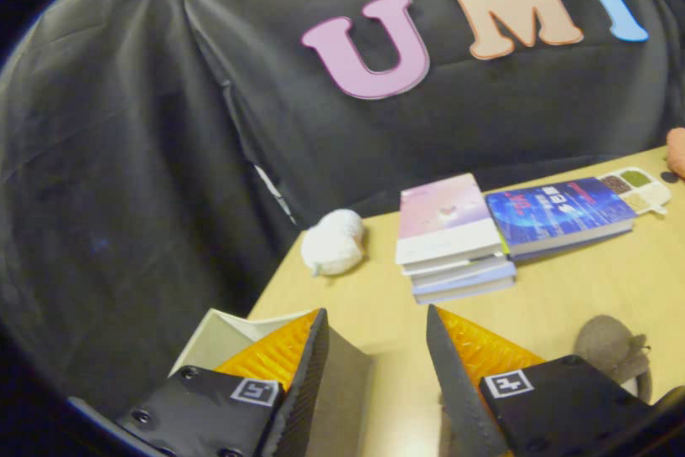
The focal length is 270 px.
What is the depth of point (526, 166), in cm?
70.6
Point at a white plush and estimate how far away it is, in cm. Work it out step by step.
Location: (331, 248)
Edge pixels: (302, 242), (361, 242)
Apparent span = 361 - 302 = 59 px
Real span ≈ 12.3 cm
Distance = focal length × real span / apparent span = 270 × 12.3 / 59 = 56.3 cm
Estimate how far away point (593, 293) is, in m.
0.300
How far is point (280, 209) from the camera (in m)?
0.865
